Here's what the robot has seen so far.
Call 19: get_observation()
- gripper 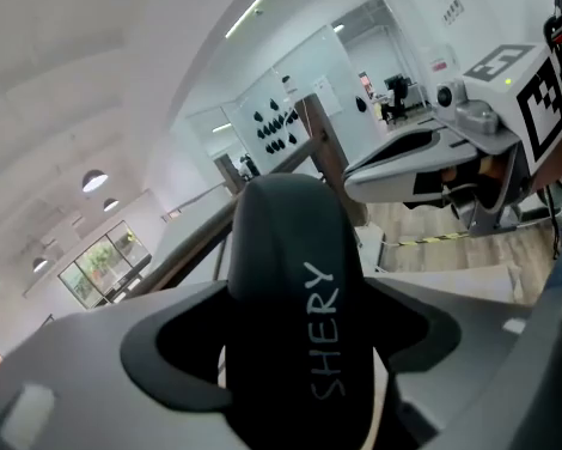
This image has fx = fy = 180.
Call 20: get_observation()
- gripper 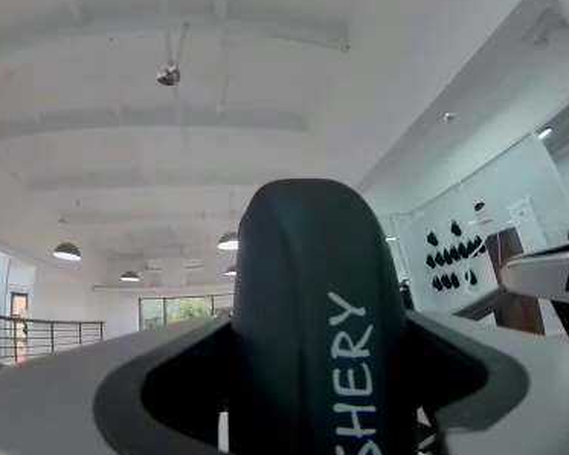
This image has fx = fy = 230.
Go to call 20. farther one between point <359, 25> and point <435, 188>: point <435, 188>
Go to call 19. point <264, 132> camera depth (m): 3.70
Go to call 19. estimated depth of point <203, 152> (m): 2.99
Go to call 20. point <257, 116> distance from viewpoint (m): 3.25
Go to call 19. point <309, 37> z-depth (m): 1.91
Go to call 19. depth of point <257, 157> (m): 4.01
